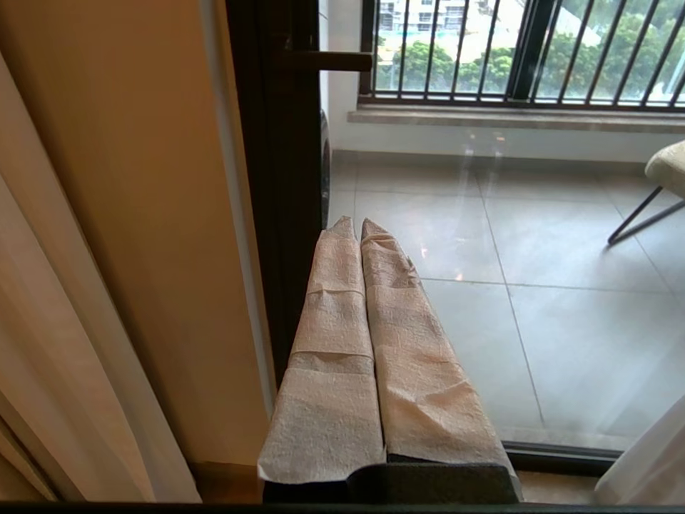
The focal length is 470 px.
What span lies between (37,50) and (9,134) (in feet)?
0.315

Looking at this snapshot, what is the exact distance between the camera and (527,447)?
1.160 meters

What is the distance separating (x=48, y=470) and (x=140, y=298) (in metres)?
0.351

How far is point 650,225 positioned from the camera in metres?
1.721

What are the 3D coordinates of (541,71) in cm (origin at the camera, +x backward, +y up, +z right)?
(-186.4, 72.2, 77.5)

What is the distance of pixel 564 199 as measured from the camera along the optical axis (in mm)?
1845

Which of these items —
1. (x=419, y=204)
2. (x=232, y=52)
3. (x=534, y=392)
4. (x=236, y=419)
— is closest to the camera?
(x=232, y=52)

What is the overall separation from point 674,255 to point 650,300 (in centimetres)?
25.1

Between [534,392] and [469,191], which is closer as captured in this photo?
[534,392]

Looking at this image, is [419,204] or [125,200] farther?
[419,204]

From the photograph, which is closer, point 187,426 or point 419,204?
point 187,426

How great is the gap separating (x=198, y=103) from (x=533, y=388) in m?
1.185

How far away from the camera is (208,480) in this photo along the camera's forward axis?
1076 mm

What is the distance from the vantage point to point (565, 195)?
185.8cm

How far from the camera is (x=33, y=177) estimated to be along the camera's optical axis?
0.475 m

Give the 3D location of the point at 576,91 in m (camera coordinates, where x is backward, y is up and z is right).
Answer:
(-1.899, 0.658, 0.928)

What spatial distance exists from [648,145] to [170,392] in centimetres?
194.6

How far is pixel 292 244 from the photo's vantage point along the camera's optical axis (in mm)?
741

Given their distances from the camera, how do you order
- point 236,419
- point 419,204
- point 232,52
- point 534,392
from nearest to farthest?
point 232,52
point 236,419
point 534,392
point 419,204

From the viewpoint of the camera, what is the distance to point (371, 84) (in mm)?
1936

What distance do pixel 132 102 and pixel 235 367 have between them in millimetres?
476

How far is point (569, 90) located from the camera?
6.230 feet

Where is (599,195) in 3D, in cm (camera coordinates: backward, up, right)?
(-185.0, 23.4, 99.6)
